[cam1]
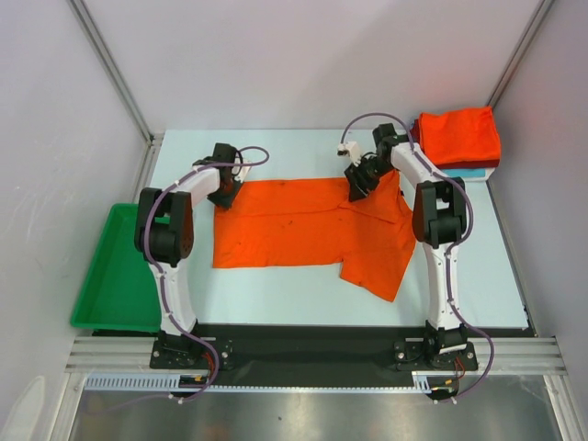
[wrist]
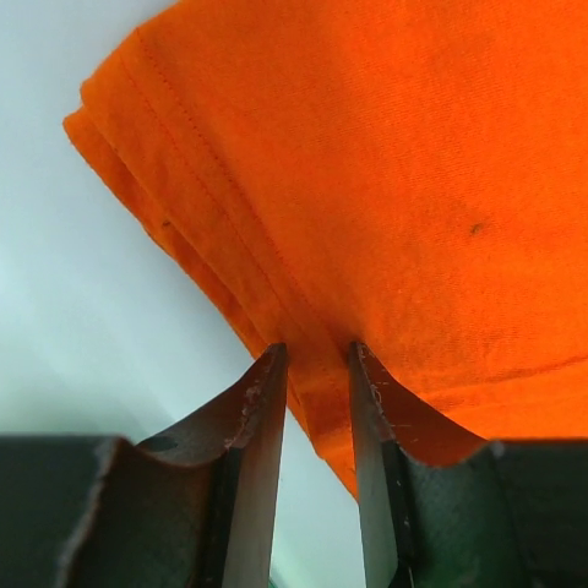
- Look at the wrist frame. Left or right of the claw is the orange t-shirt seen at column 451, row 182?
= right
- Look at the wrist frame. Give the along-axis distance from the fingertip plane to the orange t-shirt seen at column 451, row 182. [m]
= 0.020
